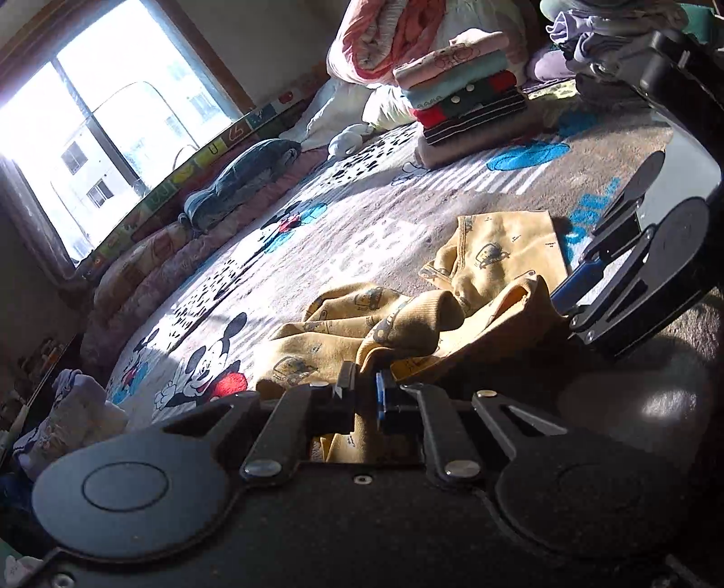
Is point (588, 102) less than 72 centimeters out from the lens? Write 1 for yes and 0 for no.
1
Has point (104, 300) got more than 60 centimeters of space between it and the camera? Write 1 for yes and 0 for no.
1
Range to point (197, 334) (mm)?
624 millimeters
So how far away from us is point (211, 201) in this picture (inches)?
48.6 inches
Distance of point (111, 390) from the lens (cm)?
77.0 centimeters
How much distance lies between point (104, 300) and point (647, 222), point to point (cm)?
166.8 centimeters
